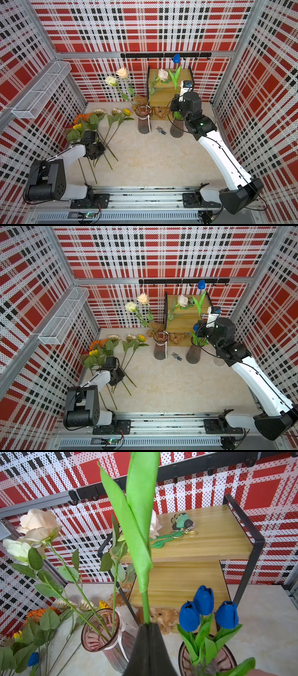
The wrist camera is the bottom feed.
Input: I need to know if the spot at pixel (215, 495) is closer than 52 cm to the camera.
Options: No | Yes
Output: Yes
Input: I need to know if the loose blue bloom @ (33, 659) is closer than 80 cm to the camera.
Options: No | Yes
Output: Yes
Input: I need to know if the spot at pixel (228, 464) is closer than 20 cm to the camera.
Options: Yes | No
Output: No
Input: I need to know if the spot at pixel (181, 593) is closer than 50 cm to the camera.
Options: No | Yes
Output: Yes
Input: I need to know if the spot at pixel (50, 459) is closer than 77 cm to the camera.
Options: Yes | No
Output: Yes
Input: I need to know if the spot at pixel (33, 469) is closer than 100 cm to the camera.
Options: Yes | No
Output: Yes
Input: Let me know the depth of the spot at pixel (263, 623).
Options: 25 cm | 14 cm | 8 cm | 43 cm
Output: 43 cm
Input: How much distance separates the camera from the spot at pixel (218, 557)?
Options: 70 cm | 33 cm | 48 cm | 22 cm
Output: 22 cm
